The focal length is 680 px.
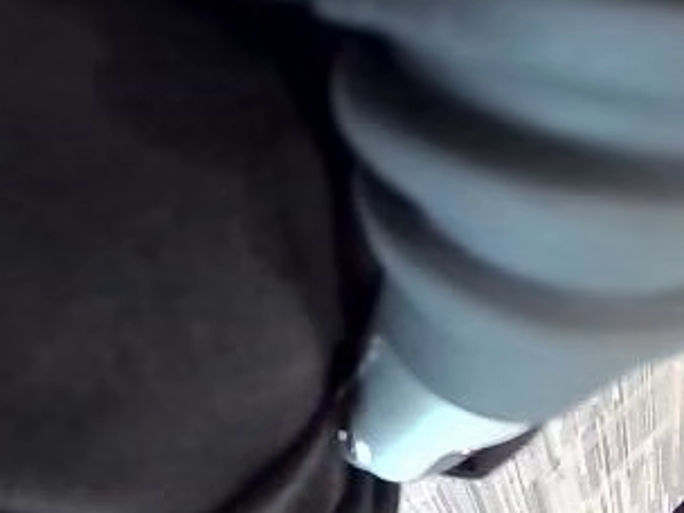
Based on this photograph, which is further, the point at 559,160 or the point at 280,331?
the point at 280,331

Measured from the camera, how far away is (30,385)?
0.063 m

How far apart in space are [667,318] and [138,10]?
2.48 inches

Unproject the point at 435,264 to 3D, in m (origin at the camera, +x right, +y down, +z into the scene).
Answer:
(0.009, 0.001, 0.069)

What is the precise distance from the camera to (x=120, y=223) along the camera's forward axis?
0.233 feet

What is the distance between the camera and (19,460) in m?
0.061

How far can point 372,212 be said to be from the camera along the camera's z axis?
0.073 meters

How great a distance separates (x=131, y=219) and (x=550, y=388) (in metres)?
0.049

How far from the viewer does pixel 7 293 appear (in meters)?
0.064

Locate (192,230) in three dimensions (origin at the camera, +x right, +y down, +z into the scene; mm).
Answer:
(-17, -3, 75)

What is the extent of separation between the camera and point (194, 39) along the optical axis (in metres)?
0.078

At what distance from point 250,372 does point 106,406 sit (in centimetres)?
1.8

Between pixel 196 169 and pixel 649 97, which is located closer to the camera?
pixel 649 97

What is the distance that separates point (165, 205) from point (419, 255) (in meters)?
0.028

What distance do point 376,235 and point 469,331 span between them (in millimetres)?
14

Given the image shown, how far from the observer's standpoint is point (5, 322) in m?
0.063

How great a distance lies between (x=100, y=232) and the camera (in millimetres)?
70

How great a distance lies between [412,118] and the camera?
6.4cm

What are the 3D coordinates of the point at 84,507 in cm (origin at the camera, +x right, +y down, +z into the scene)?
(-2.7, 2.6, 6.5)

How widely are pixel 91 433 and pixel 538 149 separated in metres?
0.050
